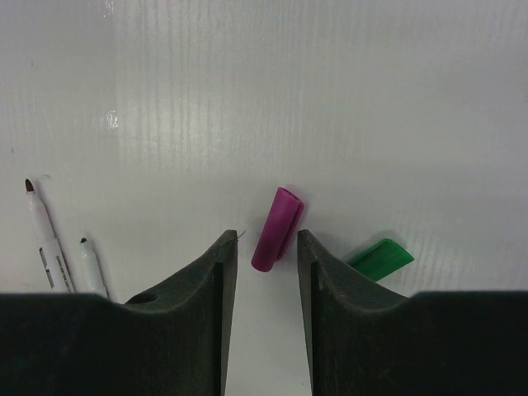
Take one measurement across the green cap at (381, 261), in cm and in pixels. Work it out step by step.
Physical size ~ 1.4 cm
Endpoints: (372, 246), (389, 274)
Size in pixels = sqrt((389 - 372)**2 + (274 - 246)**2) = 33 px
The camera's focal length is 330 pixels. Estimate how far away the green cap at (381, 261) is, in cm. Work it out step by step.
Depth = focal length * physical size / size in pixels = 330 * 1.4 / 33 = 14.0 cm
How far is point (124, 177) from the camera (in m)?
0.169
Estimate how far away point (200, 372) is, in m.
0.074
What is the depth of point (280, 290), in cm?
16.8
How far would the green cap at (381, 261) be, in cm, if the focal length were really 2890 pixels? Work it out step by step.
Depth = focal length * physical size / size in pixels = 2890 * 1.4 / 33 = 122.6 cm
